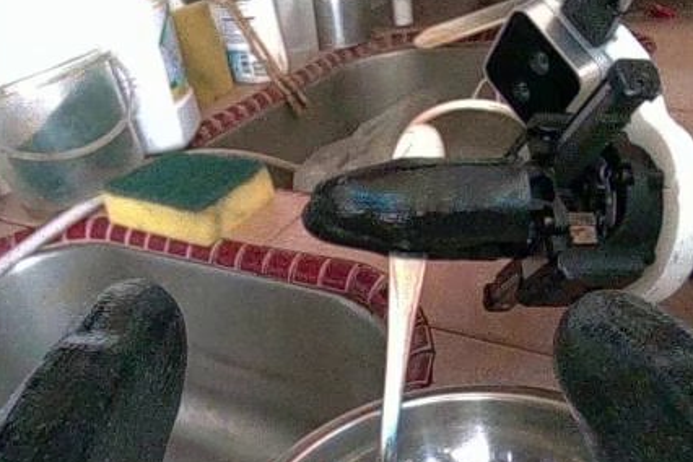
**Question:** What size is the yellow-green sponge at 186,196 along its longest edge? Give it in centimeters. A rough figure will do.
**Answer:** 10 cm.

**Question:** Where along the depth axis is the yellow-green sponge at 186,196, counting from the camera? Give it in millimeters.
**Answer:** 409 mm.

